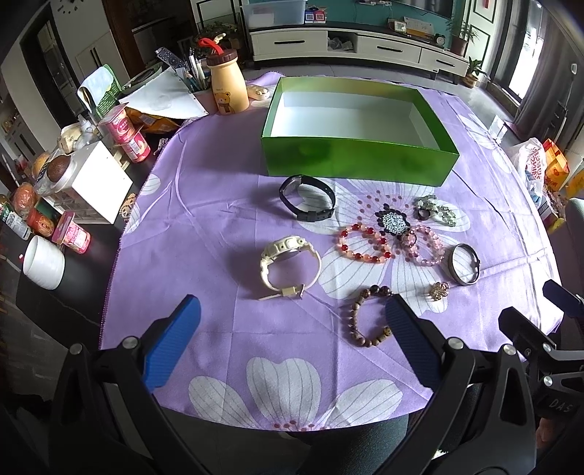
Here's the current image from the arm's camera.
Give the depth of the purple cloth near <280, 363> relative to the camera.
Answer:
The purple cloth near <280, 363> sits about 7.9 in away.
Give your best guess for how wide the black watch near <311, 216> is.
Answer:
2.7 in or so.
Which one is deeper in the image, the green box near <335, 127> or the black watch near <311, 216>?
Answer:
The green box sits farther back.
